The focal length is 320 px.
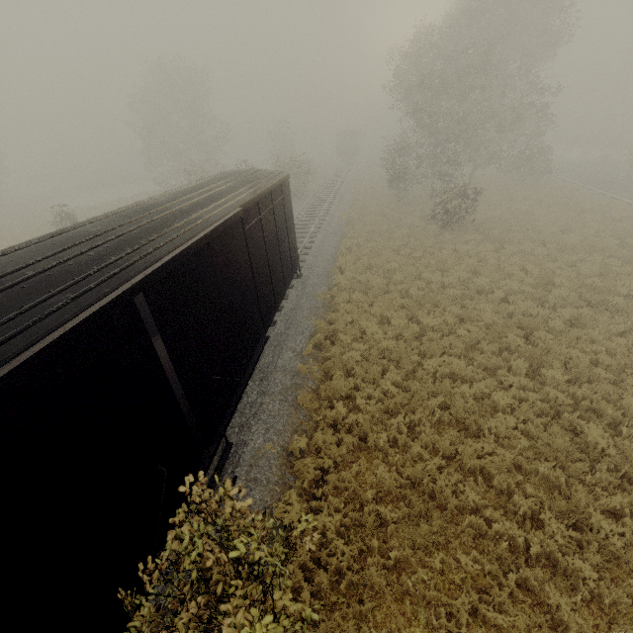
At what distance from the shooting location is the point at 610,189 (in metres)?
25.7

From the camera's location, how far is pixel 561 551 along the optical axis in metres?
5.57

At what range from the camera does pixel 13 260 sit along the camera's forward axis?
13.6ft

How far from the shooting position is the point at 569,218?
67.7ft

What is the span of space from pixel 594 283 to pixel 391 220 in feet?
41.5

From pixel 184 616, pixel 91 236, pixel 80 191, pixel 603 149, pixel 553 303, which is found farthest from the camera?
pixel 80 191

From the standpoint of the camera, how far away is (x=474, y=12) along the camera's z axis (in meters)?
23.1

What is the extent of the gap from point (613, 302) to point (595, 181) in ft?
81.8

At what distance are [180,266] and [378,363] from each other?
6.80m

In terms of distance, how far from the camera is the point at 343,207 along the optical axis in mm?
27625

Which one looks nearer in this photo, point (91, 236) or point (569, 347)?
point (91, 236)

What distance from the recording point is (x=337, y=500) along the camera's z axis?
6.41m

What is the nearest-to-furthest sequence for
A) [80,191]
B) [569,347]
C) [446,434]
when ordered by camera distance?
1. [446,434]
2. [569,347]
3. [80,191]

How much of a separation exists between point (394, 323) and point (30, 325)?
1044 centimetres

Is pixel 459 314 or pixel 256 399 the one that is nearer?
pixel 256 399

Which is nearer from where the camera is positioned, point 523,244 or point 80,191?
point 523,244

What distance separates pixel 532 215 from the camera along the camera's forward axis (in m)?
22.0

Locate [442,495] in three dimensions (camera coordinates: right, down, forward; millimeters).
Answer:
(2605, 3688, 6539)

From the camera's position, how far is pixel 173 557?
3236 mm

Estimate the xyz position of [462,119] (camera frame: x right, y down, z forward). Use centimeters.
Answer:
(1003, -1356, 2175)
